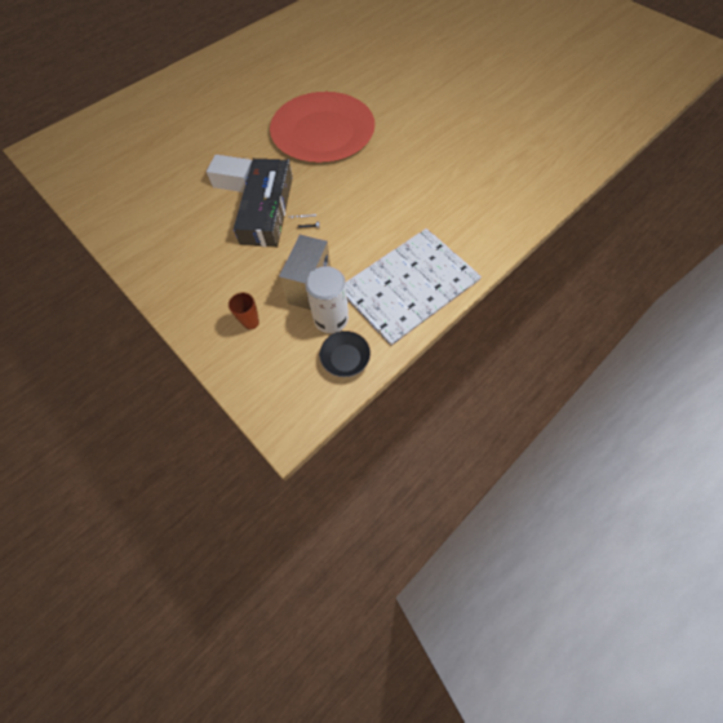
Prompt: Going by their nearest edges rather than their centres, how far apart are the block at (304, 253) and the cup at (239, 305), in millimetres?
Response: 55 mm

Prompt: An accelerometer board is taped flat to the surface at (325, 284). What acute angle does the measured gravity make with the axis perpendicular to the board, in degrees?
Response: 0 degrees

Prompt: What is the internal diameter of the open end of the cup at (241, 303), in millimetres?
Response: 43 mm

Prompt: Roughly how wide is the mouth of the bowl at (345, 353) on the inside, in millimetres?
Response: 90 mm

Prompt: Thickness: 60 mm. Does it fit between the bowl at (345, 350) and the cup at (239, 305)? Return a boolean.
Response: true

